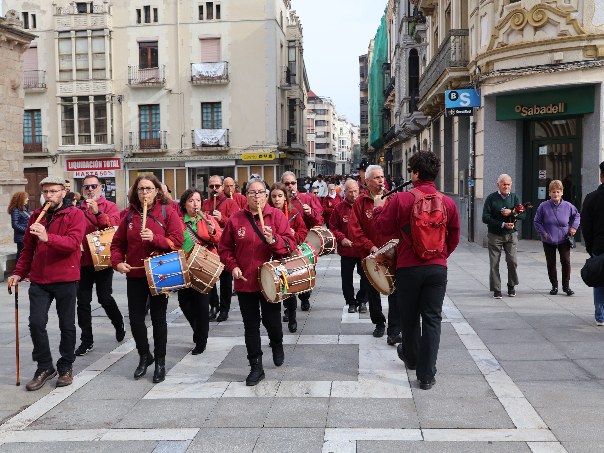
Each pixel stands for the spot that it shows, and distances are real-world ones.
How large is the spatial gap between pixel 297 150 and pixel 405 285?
123 ft

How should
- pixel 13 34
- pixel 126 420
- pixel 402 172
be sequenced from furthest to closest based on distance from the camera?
pixel 402 172 > pixel 13 34 > pixel 126 420

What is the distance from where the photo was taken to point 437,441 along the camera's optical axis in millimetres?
3950

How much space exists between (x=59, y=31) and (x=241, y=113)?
12.2m

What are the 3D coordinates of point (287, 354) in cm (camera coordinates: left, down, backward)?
(15, 137, -621)

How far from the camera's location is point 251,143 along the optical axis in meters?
35.9

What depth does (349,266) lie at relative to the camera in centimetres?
754

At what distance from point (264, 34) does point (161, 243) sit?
3260 cm

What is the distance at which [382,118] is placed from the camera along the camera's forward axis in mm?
50635

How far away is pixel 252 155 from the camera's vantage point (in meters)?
35.3

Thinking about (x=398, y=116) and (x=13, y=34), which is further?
(x=398, y=116)

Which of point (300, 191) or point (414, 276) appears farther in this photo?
point (300, 191)

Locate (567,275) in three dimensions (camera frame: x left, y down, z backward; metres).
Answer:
(-3.99, 0.74, -8.64)

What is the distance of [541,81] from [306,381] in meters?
10.3

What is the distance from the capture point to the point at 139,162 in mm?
35814

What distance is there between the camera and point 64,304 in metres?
5.55

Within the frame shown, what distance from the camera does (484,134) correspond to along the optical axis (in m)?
14.3

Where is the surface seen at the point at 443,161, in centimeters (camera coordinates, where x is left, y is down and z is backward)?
(-512, -236, -2081)

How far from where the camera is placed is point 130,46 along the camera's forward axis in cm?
3591

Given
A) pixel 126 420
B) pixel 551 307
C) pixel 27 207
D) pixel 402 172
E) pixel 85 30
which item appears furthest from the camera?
pixel 402 172

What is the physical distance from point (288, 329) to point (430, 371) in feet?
8.72

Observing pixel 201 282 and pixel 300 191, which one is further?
pixel 300 191

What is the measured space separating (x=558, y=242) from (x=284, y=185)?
4.37m
